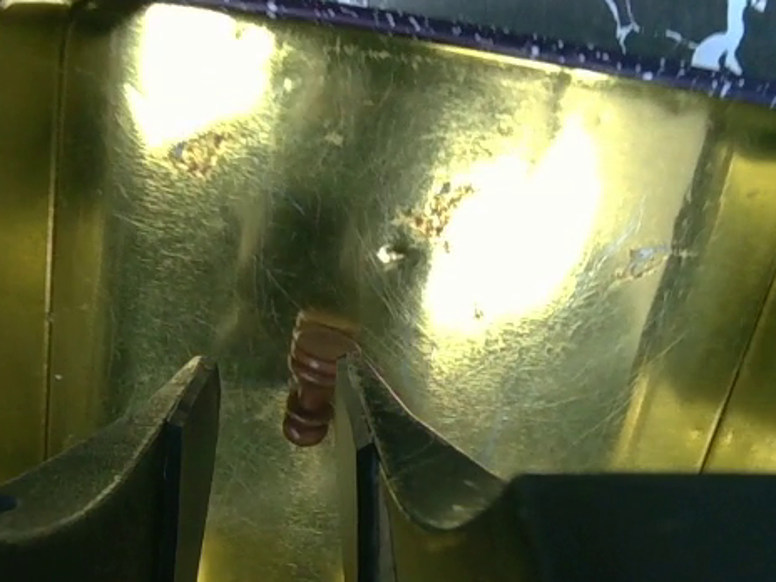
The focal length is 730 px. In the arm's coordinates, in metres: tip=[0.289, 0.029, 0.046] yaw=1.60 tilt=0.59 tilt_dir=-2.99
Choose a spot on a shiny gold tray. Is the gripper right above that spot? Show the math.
Shiny gold tray: pixel (646, 268)
Spot straight below the gripper: (286, 327)
Offset right in the picture ≈ 0.083 m
Offset up in the picture ≈ 0.016 m
Picture right, in the arm's axes = (cos(yaw), sin(yaw)) = (cos(1.60), sin(1.60)) = (-0.029, 1.000)
Picture up, in the arm's axes = (-sin(yaw), cos(yaw)) = (-1.000, -0.029)
Move = offset right * picture right + offset up * picture up = 0.083 * (-0.029, 1.000) + 0.016 * (-1.000, -0.029) = (-0.018, 0.083) m
Goal = tip + move = (0.289, 0.029) + (-0.018, 0.083) = (0.271, 0.112) m
Length of the move = sqrt((-0.018)^2 + 0.083^2) = 0.085 m
Lined up (within 0.02 m)? 0.085 >= 0.02, so no
